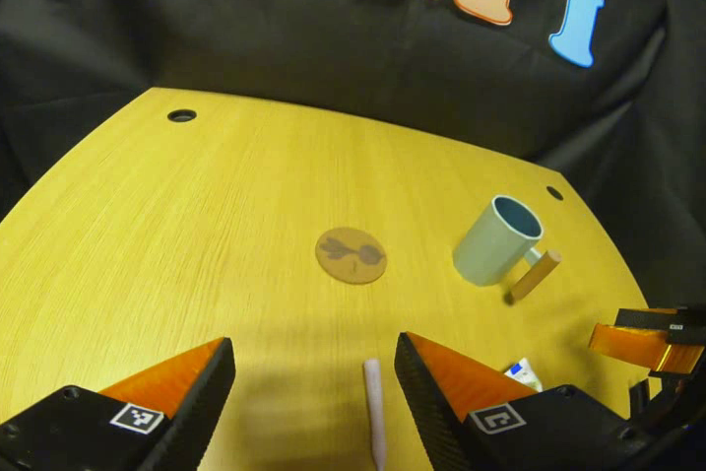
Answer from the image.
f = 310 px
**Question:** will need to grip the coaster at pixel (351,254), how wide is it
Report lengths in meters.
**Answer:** 0.080 m

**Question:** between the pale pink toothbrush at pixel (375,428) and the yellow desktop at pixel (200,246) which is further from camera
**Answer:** the yellow desktop

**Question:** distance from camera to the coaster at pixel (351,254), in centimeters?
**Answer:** 33.9 cm

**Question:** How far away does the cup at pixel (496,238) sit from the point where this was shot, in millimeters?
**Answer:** 297 mm

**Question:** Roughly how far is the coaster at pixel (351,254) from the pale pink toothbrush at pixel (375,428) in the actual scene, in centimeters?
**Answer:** 20.4 cm

